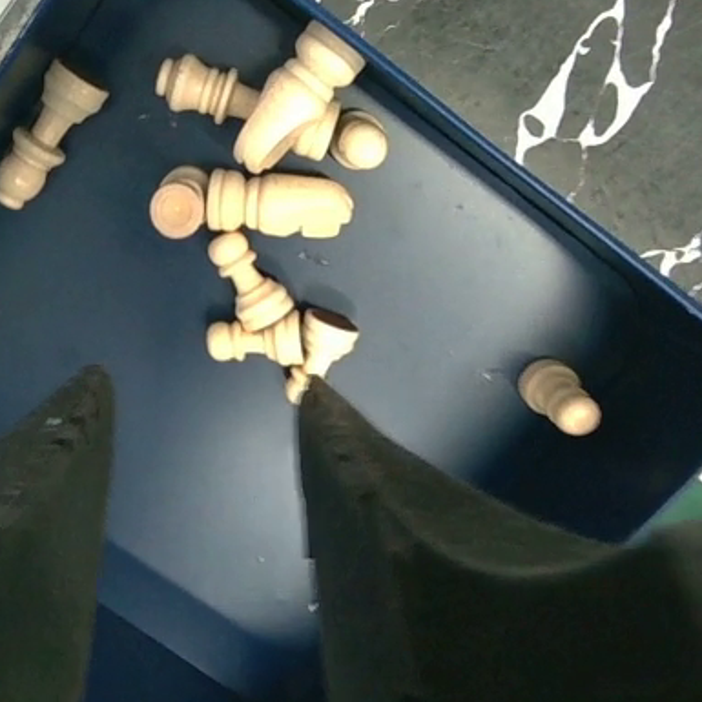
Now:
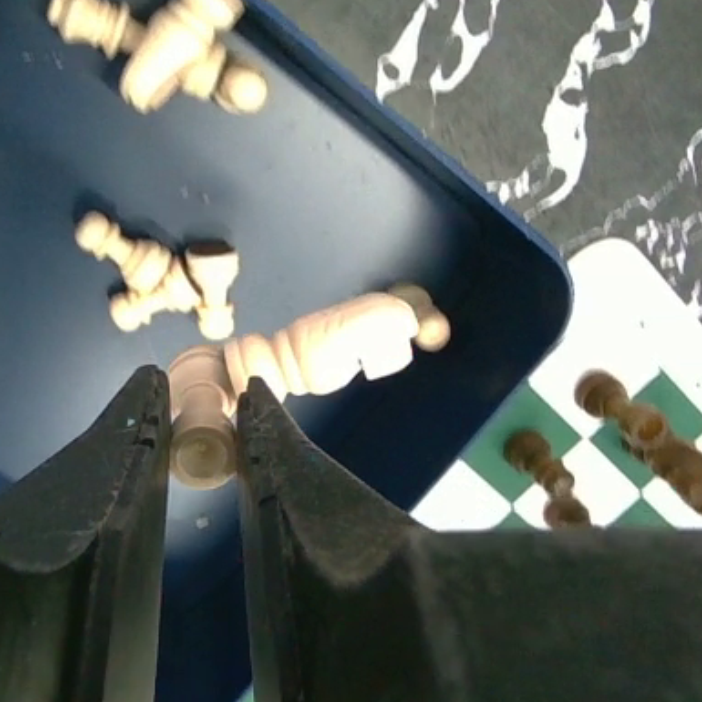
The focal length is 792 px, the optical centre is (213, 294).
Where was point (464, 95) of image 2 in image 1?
[619, 151]
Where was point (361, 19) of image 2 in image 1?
[500, 70]
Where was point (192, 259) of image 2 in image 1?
[310, 320]
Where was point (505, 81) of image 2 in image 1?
[671, 134]
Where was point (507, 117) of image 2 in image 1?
[673, 175]
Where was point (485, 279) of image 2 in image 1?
[645, 359]
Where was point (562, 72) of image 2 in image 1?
out of view
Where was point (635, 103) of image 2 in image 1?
out of view
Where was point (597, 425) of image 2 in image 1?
out of view
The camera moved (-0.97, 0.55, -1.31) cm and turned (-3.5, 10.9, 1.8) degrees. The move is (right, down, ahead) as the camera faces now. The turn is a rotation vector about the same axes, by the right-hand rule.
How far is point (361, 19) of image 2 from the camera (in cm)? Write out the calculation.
In image 1: (500, 70)
Lens distortion: small
With the camera's turn undone = (500, 70) rotated by (3.5, -10.9, -1.8) degrees = (335, 22)
Parallax in x = 335 − 361 = -26 px
Pixels from centre = 335 − 213 = 122 px
Depth = (focal length × move right − pixels from centre × move ahead) ÷ parallax = (792 × (-0.97) − 122 × (-1.31)) ÷ (-26) = (-768.24 − (-159.82)) ÷ (-26) = -608.42 ÷ (-26) = 23.4 cm
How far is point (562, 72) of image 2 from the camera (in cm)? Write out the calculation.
In image 1: out of view, so can't triangulate
Depth ≈ 24.9 cm
